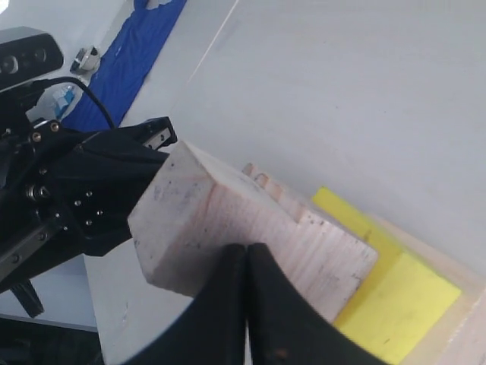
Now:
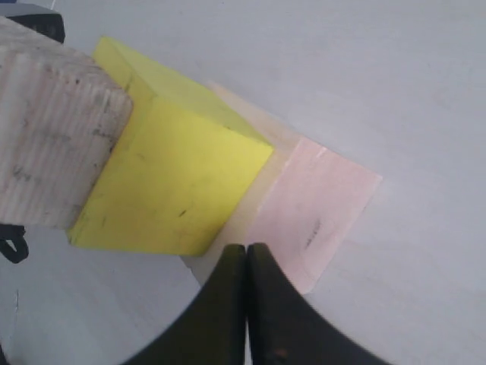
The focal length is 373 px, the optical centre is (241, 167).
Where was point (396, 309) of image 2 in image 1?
out of view
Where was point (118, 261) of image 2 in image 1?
hidden
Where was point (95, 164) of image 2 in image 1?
[345, 297]
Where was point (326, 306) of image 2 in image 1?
out of view
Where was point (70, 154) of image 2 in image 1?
[334, 290]
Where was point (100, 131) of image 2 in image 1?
[356, 275]
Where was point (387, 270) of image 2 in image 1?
out of view
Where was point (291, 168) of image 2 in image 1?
[477, 313]
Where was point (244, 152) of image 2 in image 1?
[442, 295]
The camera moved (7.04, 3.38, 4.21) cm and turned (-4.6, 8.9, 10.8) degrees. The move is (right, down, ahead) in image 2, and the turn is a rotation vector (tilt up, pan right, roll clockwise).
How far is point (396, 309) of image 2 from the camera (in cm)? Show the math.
In image 1: out of view, so can't triangulate
Depth ≈ 18.8 cm
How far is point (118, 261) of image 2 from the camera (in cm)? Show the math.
In image 1: hidden, so can't triangulate
Depth ≈ 36.4 cm
